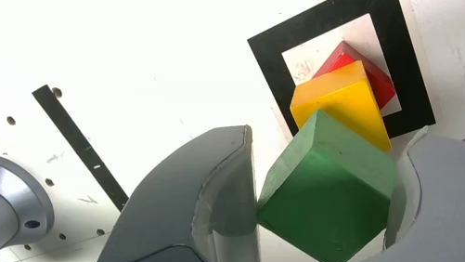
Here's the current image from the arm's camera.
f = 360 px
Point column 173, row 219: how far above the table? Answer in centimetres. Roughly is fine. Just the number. 19
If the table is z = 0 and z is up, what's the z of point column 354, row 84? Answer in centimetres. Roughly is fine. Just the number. 8
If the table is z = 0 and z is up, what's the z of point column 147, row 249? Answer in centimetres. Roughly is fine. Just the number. 20
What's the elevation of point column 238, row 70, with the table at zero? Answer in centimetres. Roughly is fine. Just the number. 0
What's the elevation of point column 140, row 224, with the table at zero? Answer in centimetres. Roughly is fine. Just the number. 20
